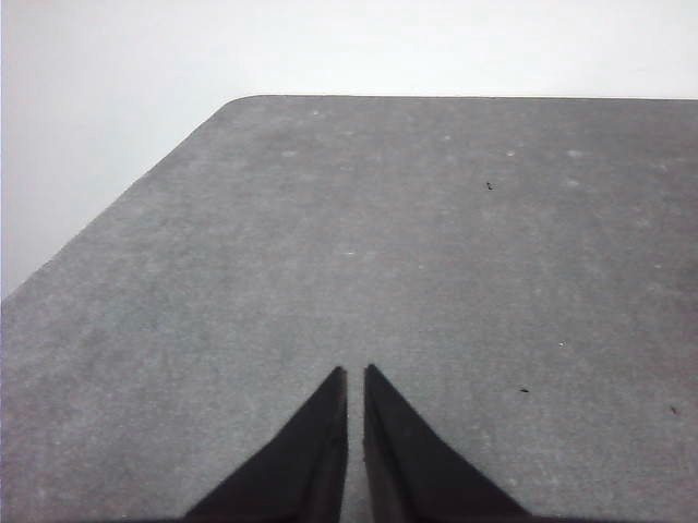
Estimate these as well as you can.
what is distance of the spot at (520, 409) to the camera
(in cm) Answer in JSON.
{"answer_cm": 25.4}

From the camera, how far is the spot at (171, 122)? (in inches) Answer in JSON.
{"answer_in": 29.3}

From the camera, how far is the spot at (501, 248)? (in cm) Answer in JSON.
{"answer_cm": 37.5}

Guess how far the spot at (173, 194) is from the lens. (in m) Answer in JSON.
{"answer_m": 0.464}

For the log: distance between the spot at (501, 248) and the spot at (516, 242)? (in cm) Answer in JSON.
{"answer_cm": 1.6}

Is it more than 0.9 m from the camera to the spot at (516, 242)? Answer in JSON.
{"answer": false}

